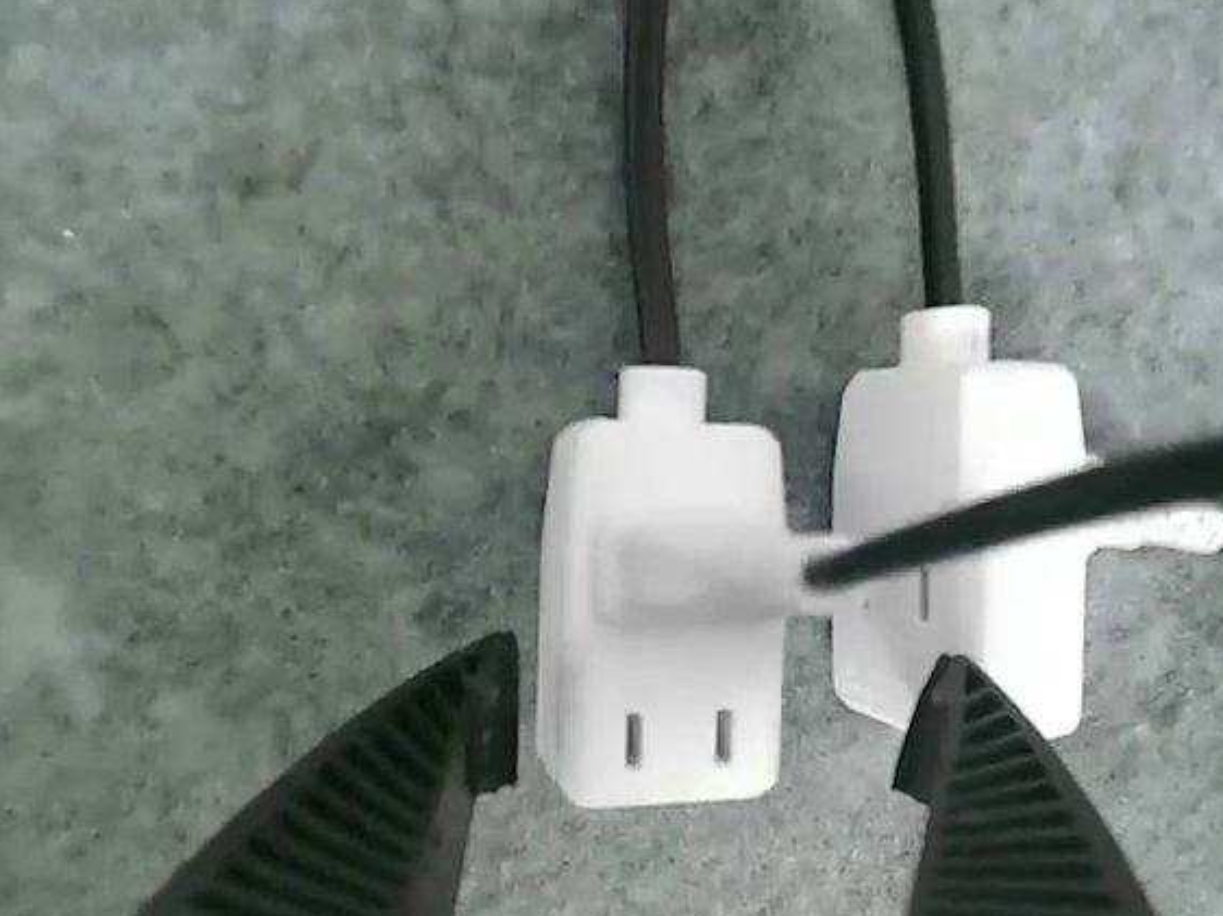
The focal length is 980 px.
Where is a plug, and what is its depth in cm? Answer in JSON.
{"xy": [660, 662], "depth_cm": 12.8}
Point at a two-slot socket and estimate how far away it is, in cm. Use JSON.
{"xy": [723, 716], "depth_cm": 13.2}
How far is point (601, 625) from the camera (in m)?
0.126
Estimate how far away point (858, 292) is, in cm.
14.6
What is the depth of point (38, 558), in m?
0.130
